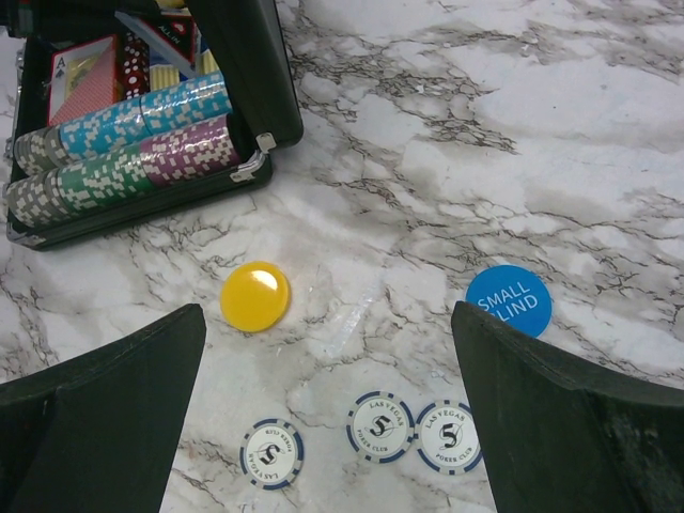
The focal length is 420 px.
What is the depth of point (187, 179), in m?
0.304
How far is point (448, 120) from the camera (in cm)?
31.3
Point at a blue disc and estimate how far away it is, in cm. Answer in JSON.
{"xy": [511, 293], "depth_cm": 25.7}
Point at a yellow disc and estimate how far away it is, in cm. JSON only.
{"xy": [254, 294], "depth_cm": 28.9}
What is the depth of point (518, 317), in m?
0.251
